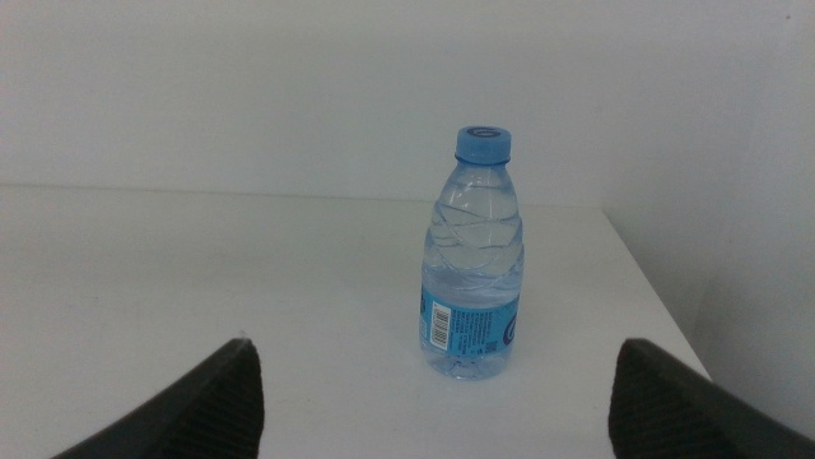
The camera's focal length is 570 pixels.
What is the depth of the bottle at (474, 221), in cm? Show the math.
Real size: about 16.4 cm
Endpoints: (468, 379), (478, 127)
Apparent size = sqrt((478 - 468)^2 + (379 - 127)^2) = 252 px
Distance from the camera = focal length * real size / apparent size = 570 * 16.4 / 252 = 37.1 cm
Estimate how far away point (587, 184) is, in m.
0.627
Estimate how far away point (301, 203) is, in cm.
63.3
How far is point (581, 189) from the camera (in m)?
0.630
